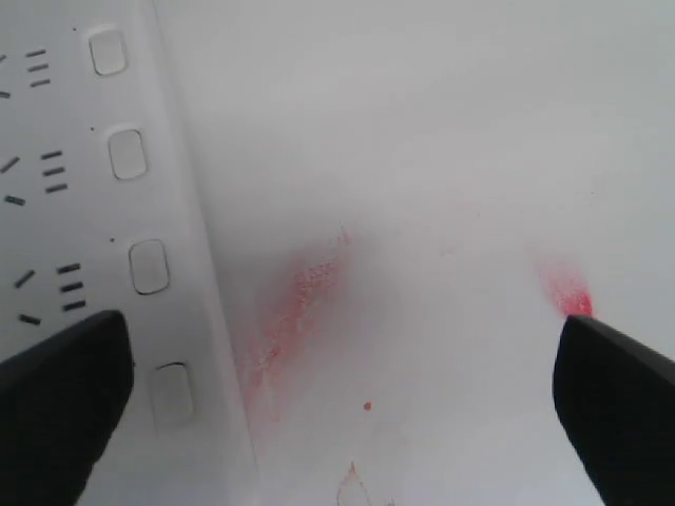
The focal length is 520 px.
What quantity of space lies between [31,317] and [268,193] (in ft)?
0.297

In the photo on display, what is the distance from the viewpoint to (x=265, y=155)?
0.687 feet

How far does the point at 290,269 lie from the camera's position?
198mm

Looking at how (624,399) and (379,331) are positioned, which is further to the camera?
(379,331)

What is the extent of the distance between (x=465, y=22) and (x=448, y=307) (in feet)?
0.394

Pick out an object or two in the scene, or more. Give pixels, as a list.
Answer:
- switches (149, 267)

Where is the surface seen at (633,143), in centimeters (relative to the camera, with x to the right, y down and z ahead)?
(11.7, -3.4, 20.8)

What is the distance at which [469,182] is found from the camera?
0.205m

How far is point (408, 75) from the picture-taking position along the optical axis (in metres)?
0.216

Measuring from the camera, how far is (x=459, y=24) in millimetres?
221

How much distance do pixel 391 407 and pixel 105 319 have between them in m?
0.112

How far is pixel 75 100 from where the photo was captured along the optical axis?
0.184 m

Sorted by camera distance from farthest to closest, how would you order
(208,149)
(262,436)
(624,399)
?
(208,149) > (262,436) > (624,399)

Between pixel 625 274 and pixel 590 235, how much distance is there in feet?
0.062

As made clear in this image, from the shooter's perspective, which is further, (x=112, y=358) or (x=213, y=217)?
(x=213, y=217)

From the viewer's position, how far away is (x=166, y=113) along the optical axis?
0.190 m

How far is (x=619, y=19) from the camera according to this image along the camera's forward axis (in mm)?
220

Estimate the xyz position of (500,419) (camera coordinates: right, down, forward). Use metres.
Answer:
(0.058, 0.067, 0.186)
